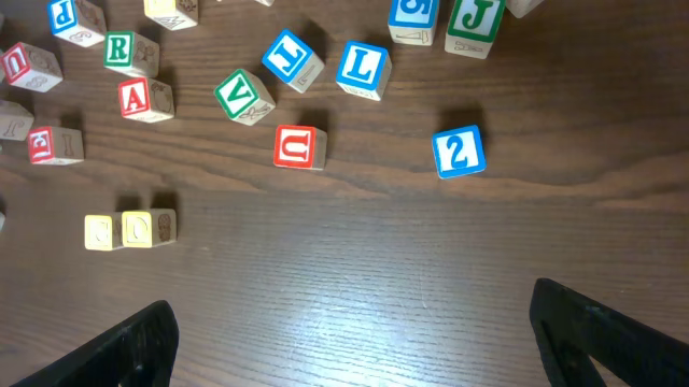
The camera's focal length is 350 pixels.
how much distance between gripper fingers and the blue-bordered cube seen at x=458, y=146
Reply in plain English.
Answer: The blue-bordered cube seen at x=458, y=146 is located 16.4 cm from the end effector's fingertips.
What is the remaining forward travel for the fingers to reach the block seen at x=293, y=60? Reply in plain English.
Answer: The approach-axis offset between the TCP and the block seen at x=293, y=60 is 19.6 cm.
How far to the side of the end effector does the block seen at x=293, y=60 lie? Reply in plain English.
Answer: The left/right displacement of the block seen at x=293, y=60 relative to the tool tip is 3.6 cm left.
